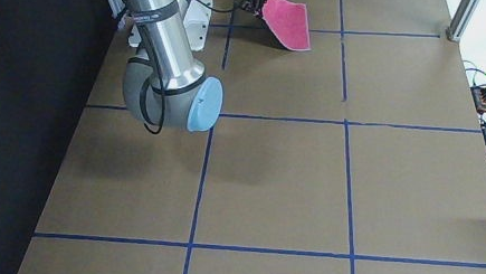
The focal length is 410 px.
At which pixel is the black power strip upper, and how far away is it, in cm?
(482, 94), 138.1 cm
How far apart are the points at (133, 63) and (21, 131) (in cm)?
42.6
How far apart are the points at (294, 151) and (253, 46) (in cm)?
44.5
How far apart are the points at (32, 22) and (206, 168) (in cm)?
60.3
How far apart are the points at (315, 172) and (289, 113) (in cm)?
21.6
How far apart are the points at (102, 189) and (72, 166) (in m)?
0.122
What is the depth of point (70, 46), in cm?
134.1
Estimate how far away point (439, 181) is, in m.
1.126
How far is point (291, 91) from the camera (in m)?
1.310
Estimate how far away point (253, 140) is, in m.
1.195
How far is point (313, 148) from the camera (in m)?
1.185
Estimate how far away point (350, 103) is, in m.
1.280
